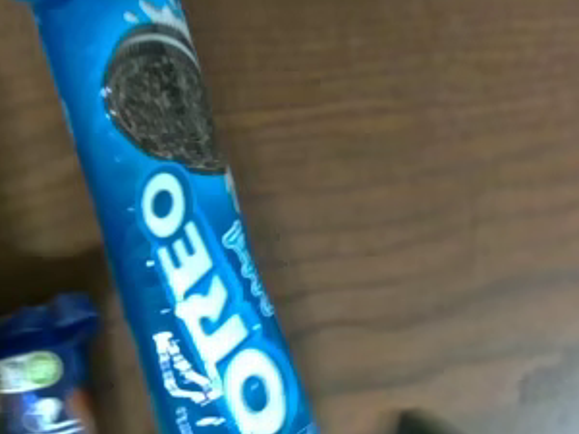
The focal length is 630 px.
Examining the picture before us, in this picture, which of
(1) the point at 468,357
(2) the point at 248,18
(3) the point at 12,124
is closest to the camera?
(3) the point at 12,124

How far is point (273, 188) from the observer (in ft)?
0.737

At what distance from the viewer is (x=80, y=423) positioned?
0.182m

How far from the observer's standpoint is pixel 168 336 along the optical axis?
0.175 metres

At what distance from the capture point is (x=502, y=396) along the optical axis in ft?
0.840

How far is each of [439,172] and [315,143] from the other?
1.97 inches

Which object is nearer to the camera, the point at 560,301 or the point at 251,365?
the point at 251,365

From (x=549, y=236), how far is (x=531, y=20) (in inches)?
3.32

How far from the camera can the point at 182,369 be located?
17.6 cm

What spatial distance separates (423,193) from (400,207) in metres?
0.011

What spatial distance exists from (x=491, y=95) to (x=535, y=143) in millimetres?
27

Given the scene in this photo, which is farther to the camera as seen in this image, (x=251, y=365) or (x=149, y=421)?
(x=149, y=421)

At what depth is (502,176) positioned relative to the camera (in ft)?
0.840

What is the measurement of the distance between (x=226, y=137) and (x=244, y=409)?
0.093 metres

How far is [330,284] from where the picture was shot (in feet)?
0.762

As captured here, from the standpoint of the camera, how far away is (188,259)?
17.5 centimetres

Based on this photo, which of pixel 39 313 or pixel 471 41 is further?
pixel 471 41

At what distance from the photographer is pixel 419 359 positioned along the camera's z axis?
0.244 metres

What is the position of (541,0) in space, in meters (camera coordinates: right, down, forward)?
(0.096, -0.084, 0.262)

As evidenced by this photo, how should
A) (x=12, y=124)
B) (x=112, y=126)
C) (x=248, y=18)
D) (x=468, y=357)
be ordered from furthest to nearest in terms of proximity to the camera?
(x=468, y=357)
(x=248, y=18)
(x=12, y=124)
(x=112, y=126)

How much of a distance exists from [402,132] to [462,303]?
0.069 m

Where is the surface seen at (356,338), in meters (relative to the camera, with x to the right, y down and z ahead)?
(0.023, 0.045, 0.236)

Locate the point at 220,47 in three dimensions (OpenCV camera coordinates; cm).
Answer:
(-2.4, -5.9, 21.8)
